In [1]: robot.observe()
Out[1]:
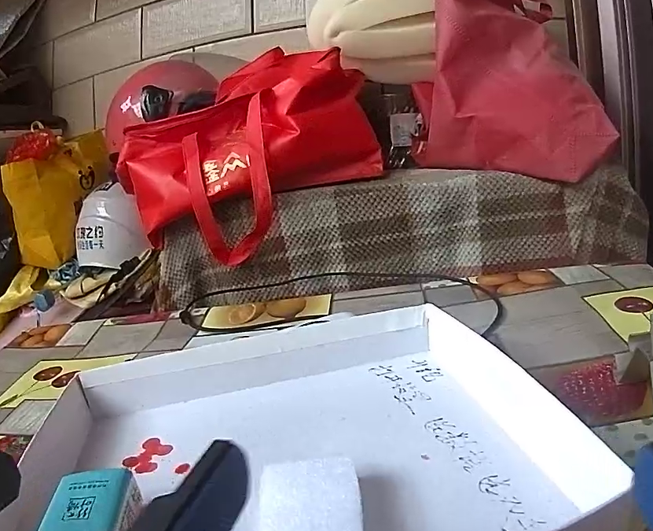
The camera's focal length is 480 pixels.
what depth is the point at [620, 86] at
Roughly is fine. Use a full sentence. Looking through the camera, the point at [620, 86] is about 64 centimeters away.
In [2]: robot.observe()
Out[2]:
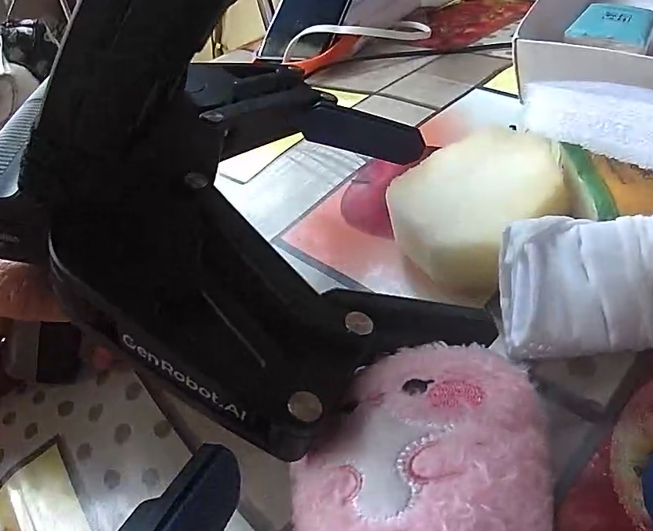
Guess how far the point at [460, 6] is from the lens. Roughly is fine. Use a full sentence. The point at [460, 6] lies at roughly 42 centimeters from the camera.
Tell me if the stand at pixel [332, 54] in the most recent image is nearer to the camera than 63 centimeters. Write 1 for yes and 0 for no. 1
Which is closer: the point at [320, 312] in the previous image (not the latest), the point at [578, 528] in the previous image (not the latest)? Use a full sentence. In the depth comparison of the point at [320, 312] in the previous image (not the latest) and the point at [578, 528] in the previous image (not the latest), the closer one is the point at [578, 528] in the previous image (not the latest).
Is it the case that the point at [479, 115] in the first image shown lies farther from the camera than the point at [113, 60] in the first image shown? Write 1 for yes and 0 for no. 0
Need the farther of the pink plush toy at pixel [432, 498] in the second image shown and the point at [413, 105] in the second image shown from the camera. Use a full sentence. Between the pink plush toy at pixel [432, 498] in the second image shown and the point at [413, 105] in the second image shown, the object deeper in the scene is the point at [413, 105] in the second image shown.
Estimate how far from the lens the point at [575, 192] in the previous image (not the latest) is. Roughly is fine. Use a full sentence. The estimated depth of the point at [575, 192] in the previous image (not the latest) from the camera is 58 centimeters.
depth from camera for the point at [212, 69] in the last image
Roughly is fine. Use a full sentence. From the lens, the point at [212, 69] in the last image is about 18 centimeters away.
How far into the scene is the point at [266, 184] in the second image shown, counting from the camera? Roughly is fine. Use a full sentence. Relative to the camera, the point at [266, 184] in the second image shown sits at a depth of 25 centimeters.
